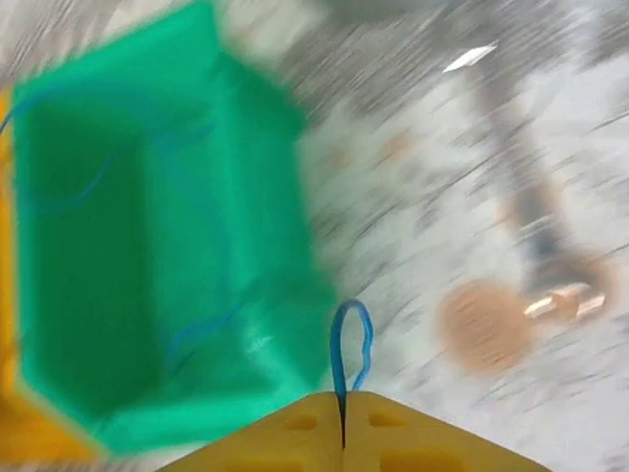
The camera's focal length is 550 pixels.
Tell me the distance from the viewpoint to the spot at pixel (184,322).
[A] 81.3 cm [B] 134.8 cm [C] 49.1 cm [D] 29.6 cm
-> [D]
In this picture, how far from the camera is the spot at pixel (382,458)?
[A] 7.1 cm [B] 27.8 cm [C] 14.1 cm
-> [A]
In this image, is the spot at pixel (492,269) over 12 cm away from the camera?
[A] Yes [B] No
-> [A]
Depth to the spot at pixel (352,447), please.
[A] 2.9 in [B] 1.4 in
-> [A]
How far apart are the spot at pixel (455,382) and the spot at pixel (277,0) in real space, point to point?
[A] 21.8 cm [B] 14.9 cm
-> [A]
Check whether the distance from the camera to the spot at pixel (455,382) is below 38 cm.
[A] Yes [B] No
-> [A]
